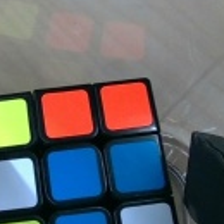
The spot at x=221, y=159 closer than the spot at x=126, y=57? True or false?

true

Estimate depth: the multicoloured puzzle cube at x=75, y=180. Round it. Say it as you would aloud.

eleven centimetres

So how far away from us is the spot at x=156, y=171 in this picture? Round it. Say it as you would aloud.

ten centimetres

